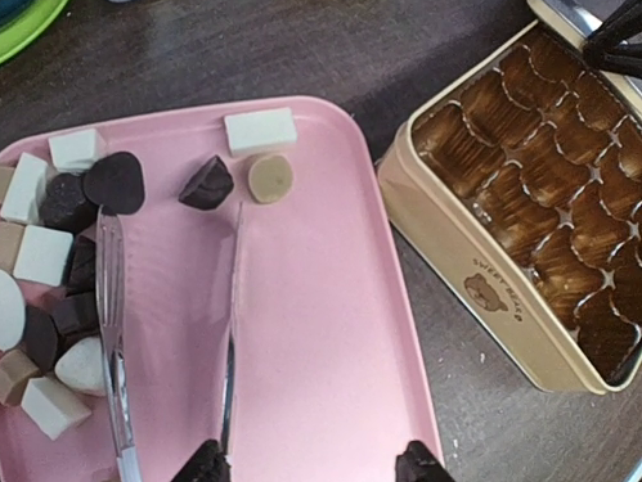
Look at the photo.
1. How far back from the lens is the surface at (609, 36)?
20 centimeters.
2. Say how far the surface at (386, 339) is from the surface at (12, 189).
21 centimeters.
3. Estimate how far from the lens the surface at (265, 383) is.
20 centimeters.
4. The surface at (452, 28) nearer to the lens than the surface at (138, 447)?
No.
